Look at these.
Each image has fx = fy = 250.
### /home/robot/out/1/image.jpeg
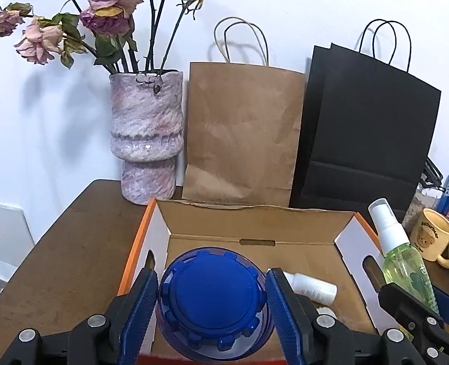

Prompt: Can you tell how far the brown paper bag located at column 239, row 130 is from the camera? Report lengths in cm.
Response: 42.6 centimeters

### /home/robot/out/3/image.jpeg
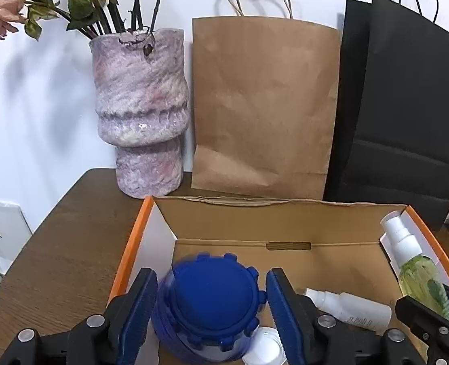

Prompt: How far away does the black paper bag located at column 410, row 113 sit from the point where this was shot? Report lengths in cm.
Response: 25.5 centimeters

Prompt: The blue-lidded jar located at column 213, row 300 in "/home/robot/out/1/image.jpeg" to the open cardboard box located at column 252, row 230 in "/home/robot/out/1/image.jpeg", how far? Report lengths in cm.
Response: 28.1 centimeters

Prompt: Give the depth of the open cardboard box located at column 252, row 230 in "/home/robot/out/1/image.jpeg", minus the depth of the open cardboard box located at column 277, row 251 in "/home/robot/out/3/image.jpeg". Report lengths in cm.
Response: 9.3 centimeters

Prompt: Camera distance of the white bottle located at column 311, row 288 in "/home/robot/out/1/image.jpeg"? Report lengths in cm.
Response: 27.7 centimeters

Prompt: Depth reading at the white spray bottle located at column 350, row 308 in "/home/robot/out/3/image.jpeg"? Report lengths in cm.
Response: 19.0 centimeters

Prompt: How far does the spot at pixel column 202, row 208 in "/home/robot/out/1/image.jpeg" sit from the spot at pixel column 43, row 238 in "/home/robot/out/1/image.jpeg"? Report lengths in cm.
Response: 27.3 centimeters

